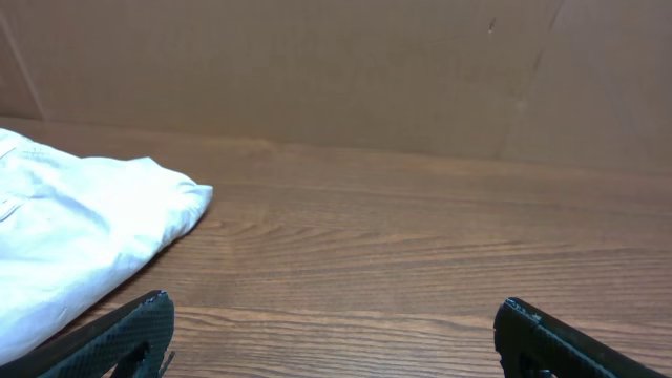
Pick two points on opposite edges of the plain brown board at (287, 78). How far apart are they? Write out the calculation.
Actual size ~ 80.8 cm
Endpoints: (33, 78), (530, 78)
Size in the image = 530 - 33 = 497 px
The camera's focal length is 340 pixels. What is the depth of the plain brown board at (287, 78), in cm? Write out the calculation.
Depth = focal length * actual size / size in the image = 340 * 80.8 / 497 = 55.3 cm
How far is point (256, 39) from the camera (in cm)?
51.3
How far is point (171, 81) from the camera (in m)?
0.542
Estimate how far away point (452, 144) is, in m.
0.630
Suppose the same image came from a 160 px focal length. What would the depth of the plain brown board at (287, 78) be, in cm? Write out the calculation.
Depth = focal length * actual size / size in the image = 160 * 80.8 / 497 = 26.0 cm
